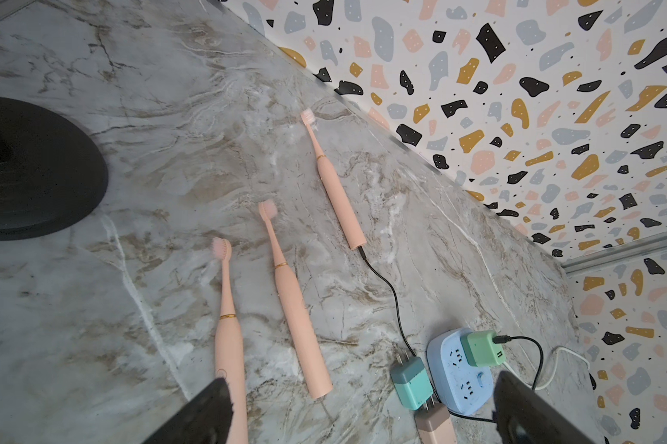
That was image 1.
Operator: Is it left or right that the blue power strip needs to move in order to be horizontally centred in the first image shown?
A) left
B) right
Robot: A)
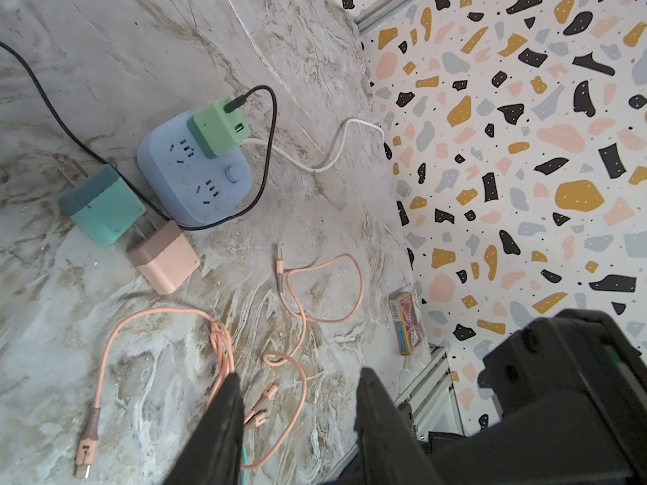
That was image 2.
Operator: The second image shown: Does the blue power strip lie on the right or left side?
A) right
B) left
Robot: B)
